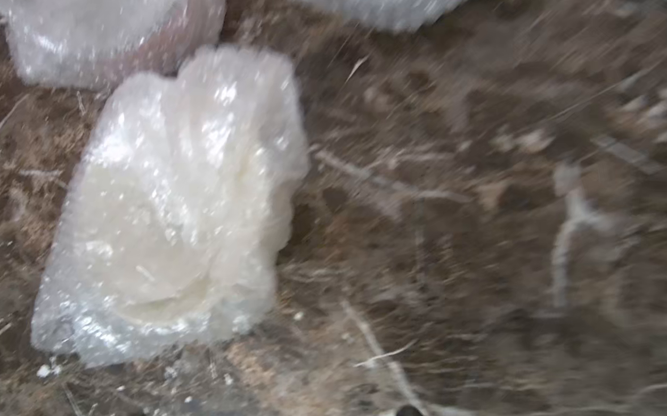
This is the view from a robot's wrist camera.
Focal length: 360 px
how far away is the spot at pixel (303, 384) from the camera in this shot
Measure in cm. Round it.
~20 cm
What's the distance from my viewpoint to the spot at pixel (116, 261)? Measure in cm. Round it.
~16 cm
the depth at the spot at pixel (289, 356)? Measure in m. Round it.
~0.21 m
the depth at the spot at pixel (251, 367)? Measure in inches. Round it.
~8 in
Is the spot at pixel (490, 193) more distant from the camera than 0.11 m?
yes
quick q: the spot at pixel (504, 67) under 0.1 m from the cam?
no
